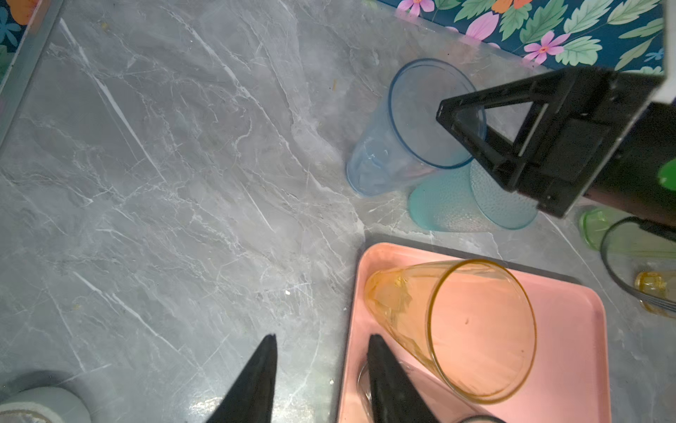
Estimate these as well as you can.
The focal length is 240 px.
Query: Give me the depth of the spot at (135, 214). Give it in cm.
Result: Roughly 25.0 centimeters
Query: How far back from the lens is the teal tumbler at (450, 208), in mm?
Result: Roughly 233 millimeters
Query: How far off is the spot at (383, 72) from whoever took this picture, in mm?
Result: Roughly 344 millimeters
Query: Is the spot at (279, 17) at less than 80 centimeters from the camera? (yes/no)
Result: Yes
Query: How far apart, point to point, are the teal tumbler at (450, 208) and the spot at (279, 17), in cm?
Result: Roughly 31.9 centimeters
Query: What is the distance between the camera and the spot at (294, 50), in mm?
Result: Roughly 319 millimeters
